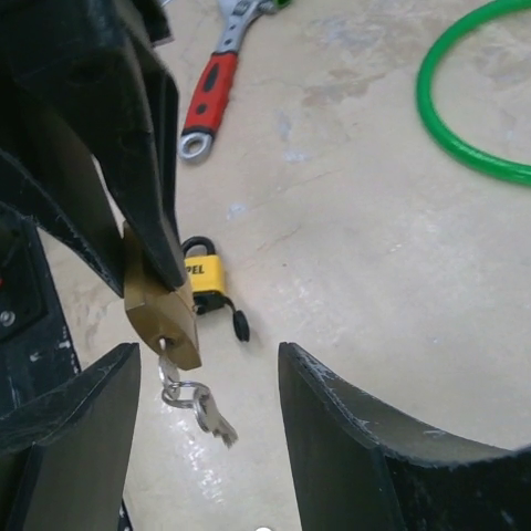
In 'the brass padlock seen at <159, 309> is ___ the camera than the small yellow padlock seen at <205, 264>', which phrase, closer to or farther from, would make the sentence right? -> closer to
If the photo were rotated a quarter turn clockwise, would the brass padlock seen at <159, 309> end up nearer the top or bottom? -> top
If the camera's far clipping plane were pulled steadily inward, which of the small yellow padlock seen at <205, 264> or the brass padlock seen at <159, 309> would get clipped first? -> the small yellow padlock
